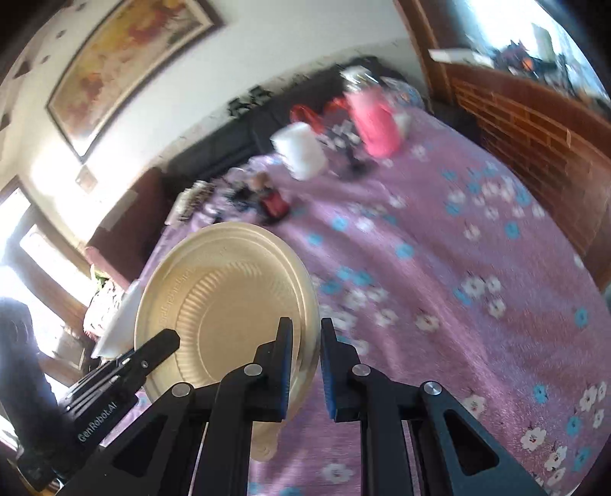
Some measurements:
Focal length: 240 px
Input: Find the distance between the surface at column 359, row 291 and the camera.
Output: 26.1 cm
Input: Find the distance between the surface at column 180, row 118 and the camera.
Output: 140.1 cm
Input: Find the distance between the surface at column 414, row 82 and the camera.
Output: 117.8 cm
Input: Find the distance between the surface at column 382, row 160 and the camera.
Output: 40.9 cm
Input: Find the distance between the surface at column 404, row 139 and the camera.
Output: 41.8 cm
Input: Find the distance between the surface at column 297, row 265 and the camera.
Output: 12.6 cm
